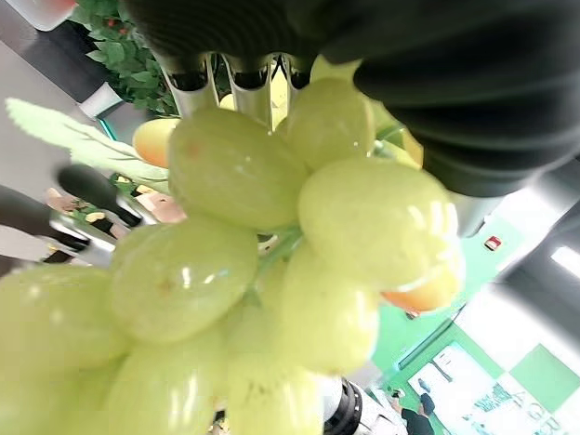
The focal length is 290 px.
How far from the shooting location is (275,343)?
68mm

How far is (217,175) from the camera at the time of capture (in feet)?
0.22

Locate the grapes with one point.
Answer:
[231, 171]

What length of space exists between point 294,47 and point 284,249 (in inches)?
1.82

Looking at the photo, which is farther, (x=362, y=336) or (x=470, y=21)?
(x=362, y=336)

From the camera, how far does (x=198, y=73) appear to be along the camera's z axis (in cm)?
9.0

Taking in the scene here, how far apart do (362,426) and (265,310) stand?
312mm

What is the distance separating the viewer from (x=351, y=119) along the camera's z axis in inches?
2.97

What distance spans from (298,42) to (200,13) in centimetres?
2.1

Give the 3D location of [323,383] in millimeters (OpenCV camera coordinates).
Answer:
(8, 41, 69)

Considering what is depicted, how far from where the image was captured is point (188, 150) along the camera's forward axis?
6.9 cm

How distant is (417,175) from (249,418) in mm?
64

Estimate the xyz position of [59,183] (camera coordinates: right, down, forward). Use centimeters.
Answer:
(-10.5, -1.5, 13.6)

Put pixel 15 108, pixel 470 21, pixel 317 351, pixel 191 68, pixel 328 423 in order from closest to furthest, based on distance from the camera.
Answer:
pixel 470 21
pixel 317 351
pixel 191 68
pixel 15 108
pixel 328 423

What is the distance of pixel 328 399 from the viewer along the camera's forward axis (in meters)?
0.27

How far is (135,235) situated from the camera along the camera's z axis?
0.226 feet

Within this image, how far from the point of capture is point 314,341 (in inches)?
2.55

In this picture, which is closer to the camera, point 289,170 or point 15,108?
point 289,170
